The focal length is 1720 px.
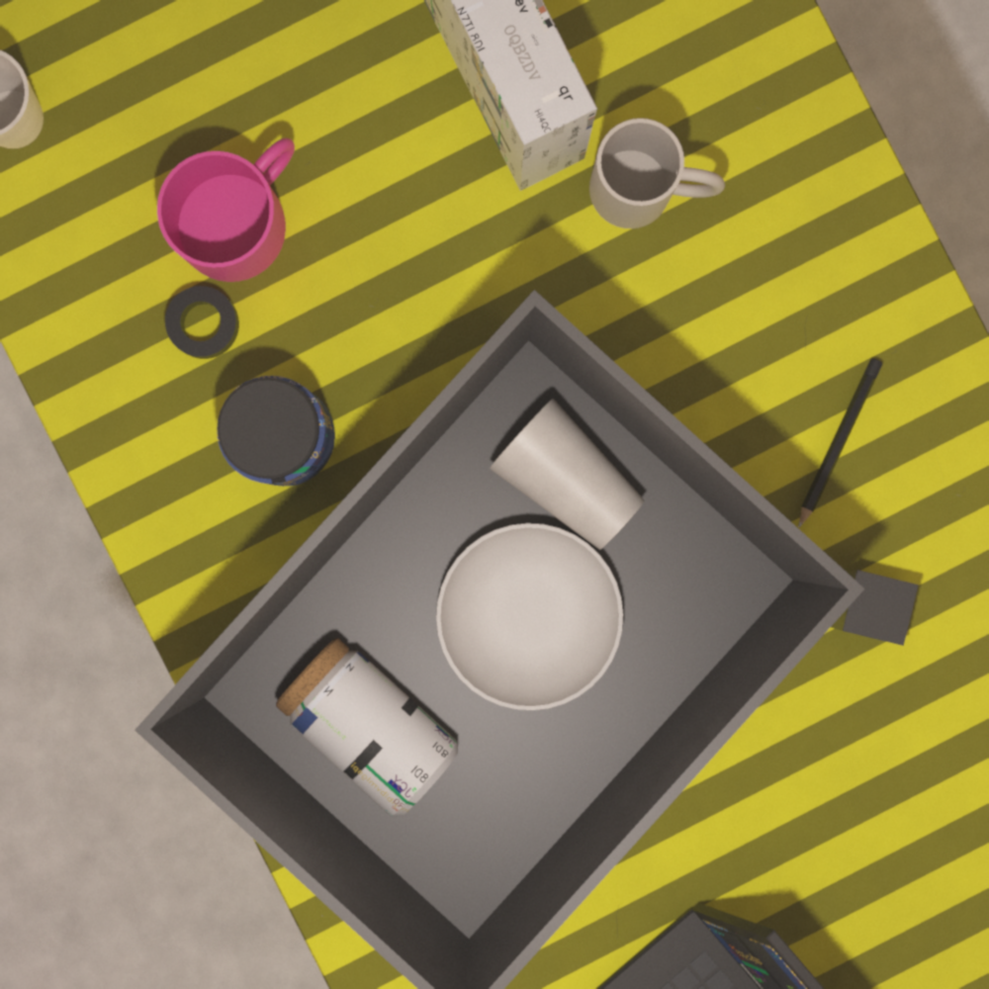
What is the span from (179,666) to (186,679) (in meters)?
0.225

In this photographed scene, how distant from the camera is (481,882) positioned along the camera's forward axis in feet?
4.497

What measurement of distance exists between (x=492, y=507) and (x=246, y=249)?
0.285m

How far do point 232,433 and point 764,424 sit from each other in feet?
1.391

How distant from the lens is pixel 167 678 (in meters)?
2.049

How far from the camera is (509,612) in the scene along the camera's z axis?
137.1 centimetres

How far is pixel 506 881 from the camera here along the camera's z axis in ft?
4.497

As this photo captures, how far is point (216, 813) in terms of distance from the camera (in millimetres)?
2046

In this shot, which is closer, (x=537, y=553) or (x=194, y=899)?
(x=537, y=553)

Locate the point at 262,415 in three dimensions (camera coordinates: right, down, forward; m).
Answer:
(-0.171, -0.058, 1.270)

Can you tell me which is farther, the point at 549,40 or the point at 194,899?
the point at 194,899

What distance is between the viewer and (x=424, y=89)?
4.546 ft

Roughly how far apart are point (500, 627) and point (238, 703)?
0.714ft

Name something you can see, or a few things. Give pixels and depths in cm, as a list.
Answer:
- pencil (840, 439): 137.1 cm
- bowl (529, 616): 137.1 cm

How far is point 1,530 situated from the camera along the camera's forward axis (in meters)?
2.053

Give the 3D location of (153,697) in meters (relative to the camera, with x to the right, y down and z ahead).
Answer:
(-0.405, 0.242, 2.049)

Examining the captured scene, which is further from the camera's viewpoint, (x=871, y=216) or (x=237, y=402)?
(x=871, y=216)

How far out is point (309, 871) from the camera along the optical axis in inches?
45.66
